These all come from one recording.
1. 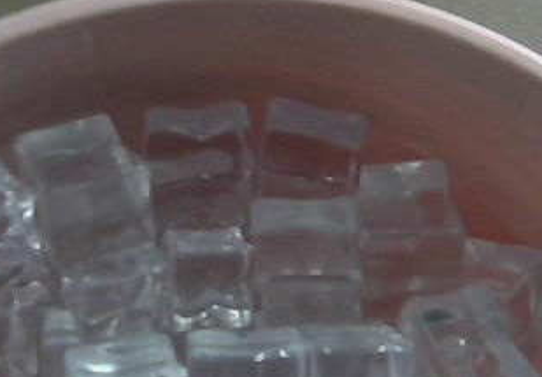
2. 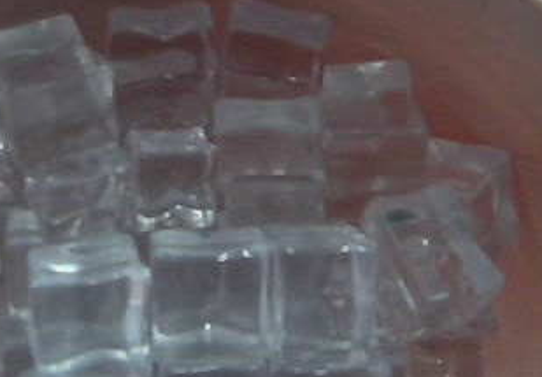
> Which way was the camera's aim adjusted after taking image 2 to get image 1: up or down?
up
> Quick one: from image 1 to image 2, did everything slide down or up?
up
